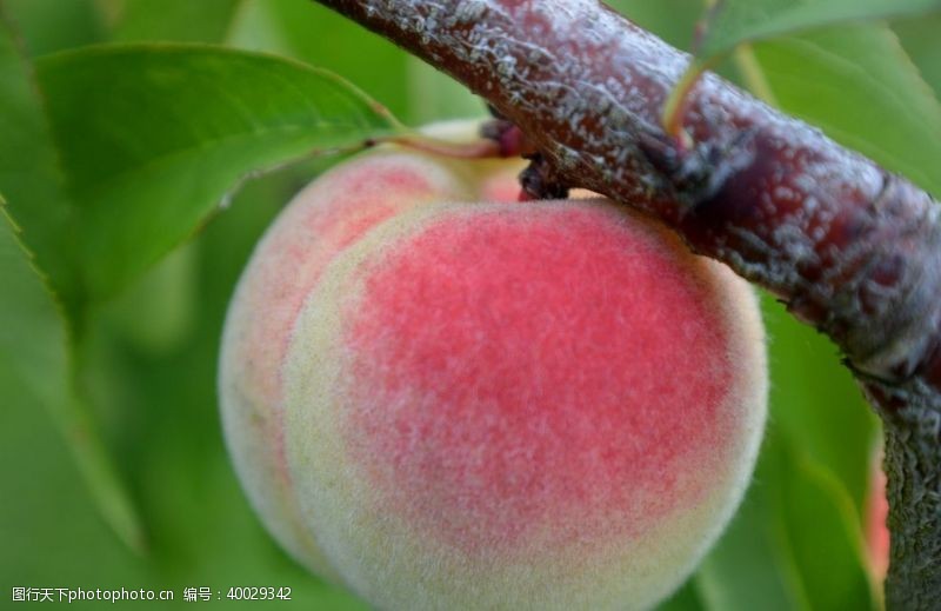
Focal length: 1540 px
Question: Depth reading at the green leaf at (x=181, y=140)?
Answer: 0.202 metres

